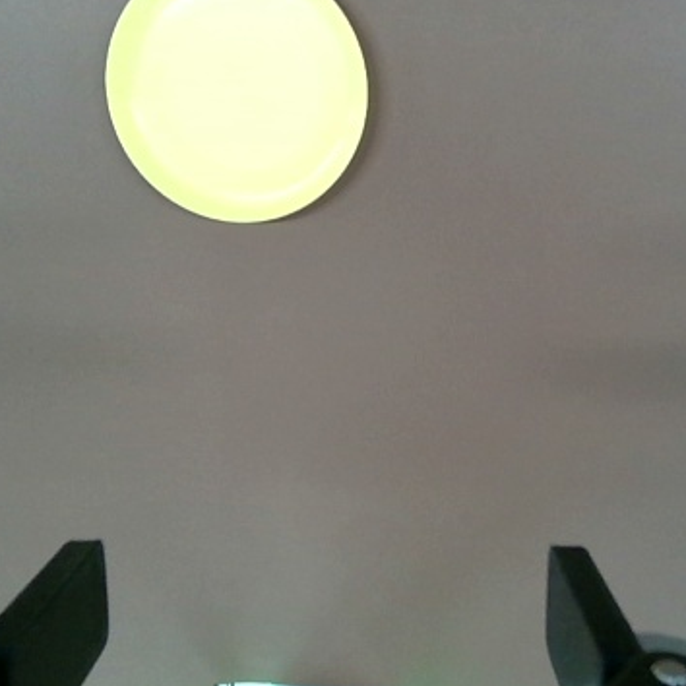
- Specify the displacement of the fingertips to the yellow plate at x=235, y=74, resolved along the gripper's left-right, up-down and forward-back axes. I need it in centimeters.
= left by 9.2; up by 17.0; forward by 39.3
